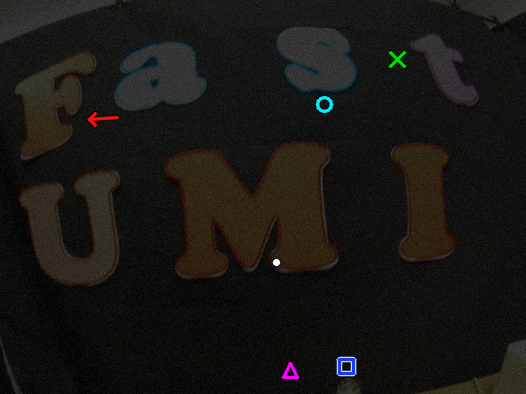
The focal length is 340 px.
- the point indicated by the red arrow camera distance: 0.778 meters
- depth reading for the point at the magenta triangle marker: 0.710 meters
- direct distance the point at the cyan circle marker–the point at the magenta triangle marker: 0.713 meters
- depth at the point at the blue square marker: 0.681 meters
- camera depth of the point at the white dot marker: 0.732 meters
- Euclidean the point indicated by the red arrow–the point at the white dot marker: 0.623 meters
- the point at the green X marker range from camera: 0.752 meters
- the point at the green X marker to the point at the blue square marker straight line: 0.856 meters
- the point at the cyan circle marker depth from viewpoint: 0.759 meters
